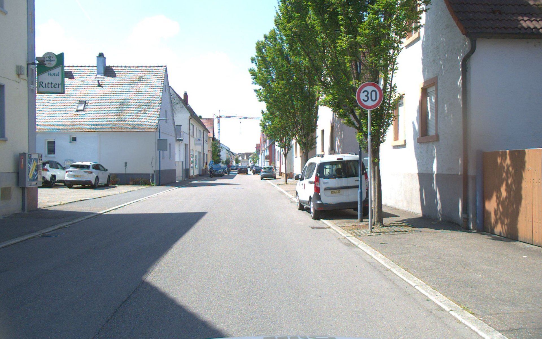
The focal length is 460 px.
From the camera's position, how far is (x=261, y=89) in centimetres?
2437

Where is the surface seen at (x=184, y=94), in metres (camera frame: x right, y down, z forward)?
(-12.17, -9.18, 61.07)

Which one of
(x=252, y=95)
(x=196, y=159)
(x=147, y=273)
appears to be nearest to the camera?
(x=147, y=273)

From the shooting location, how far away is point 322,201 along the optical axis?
13.0 metres

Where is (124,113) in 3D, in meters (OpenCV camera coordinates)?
(-11.68, -3.88, 35.17)

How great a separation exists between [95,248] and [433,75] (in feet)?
30.4

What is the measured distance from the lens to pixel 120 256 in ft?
25.7

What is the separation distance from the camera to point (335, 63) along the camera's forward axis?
11.6m

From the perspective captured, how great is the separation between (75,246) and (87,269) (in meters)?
2.39

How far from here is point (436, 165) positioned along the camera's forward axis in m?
12.1

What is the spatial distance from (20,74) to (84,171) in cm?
1515

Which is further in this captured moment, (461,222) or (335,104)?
(335,104)

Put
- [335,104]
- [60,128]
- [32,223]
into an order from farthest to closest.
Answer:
[60,128], [32,223], [335,104]

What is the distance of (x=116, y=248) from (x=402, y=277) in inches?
212

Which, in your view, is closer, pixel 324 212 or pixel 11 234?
pixel 11 234

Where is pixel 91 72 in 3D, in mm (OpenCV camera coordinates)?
(-15305, -7470, 37860)

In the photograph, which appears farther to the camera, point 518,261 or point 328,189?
point 328,189

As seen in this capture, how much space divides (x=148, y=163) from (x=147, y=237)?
81.8 feet

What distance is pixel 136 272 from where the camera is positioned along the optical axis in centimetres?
657

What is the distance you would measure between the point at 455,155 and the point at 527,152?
2.68 m

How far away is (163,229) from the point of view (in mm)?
10978

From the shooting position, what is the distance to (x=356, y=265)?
7024mm

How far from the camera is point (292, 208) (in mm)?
16669
